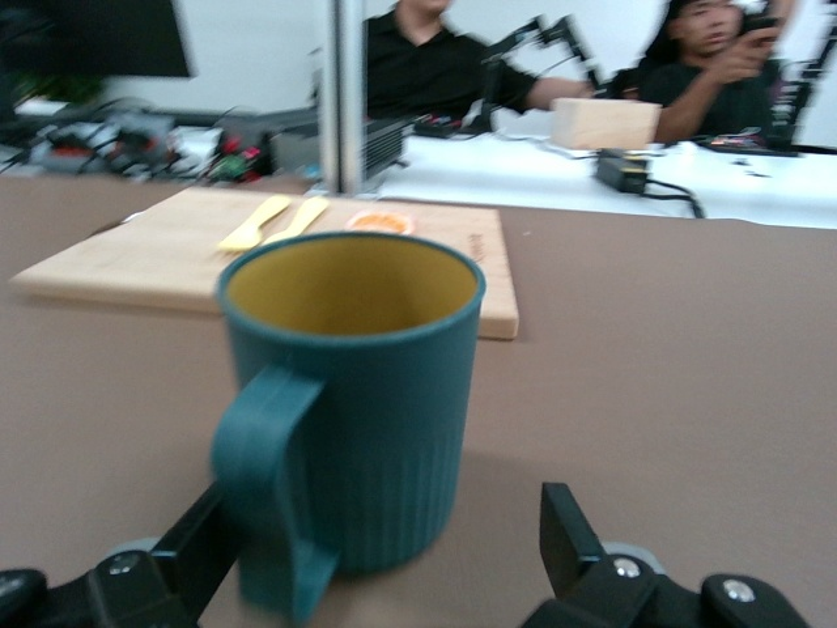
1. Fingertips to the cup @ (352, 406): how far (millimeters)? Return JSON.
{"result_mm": 53}
